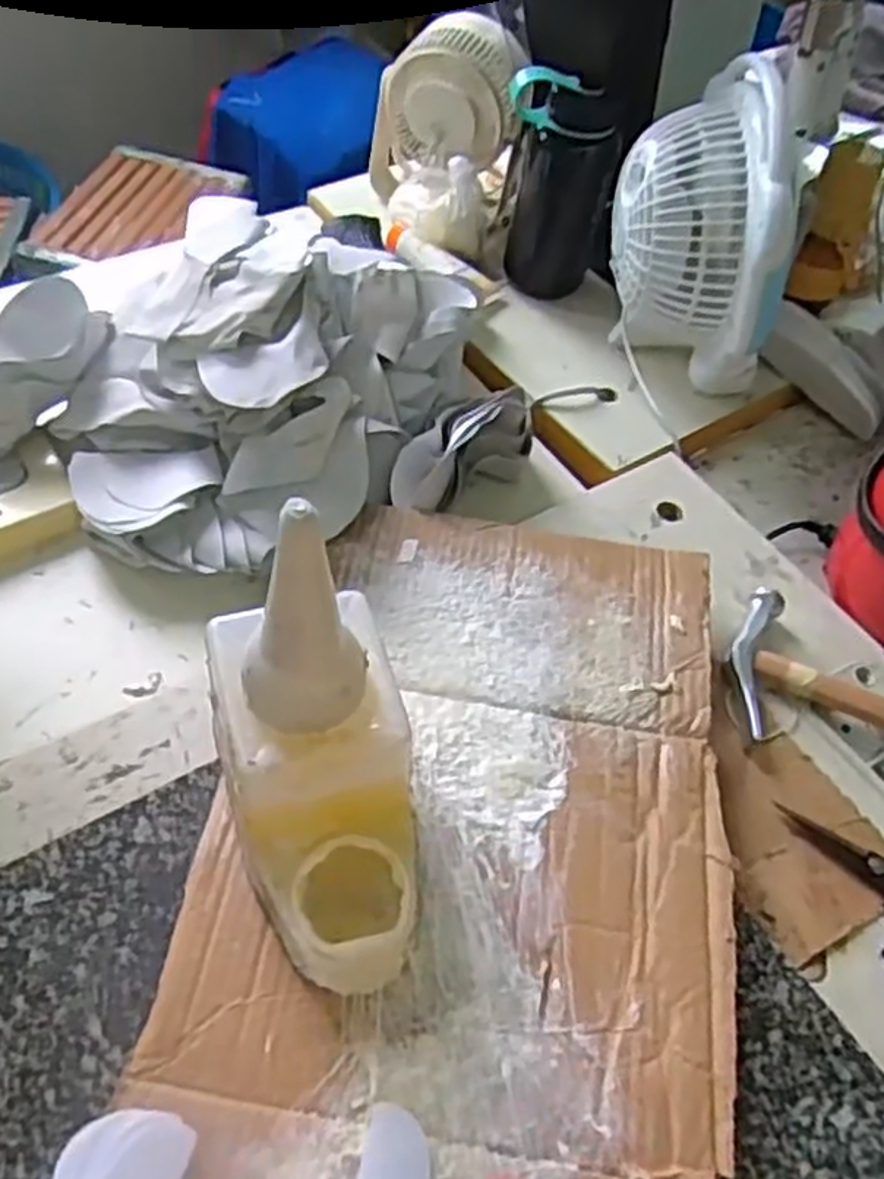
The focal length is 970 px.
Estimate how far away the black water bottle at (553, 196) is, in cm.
100.4
